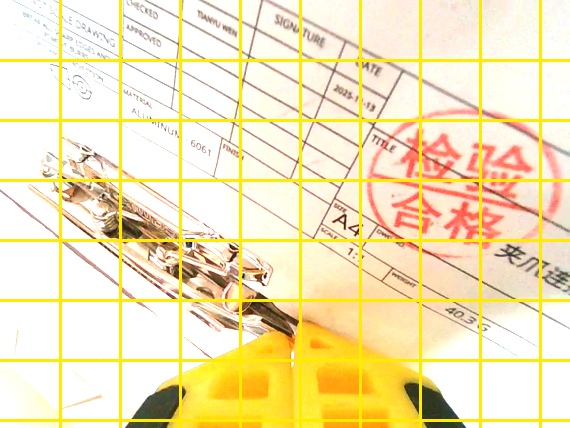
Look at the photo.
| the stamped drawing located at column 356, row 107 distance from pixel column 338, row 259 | 3.1cm. |
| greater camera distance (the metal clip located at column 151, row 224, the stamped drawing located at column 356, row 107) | The metal clip. |
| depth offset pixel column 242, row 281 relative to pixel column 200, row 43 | 3.4cm. |
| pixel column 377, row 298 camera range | 7.2cm. |
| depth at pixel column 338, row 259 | 7.2cm. |
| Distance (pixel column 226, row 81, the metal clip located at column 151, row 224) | 5.5cm. |
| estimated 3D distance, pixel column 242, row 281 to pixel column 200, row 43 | 5.9cm. |
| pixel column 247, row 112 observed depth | 6.5cm. |
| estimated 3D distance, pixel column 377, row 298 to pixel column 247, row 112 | 4.5cm. |
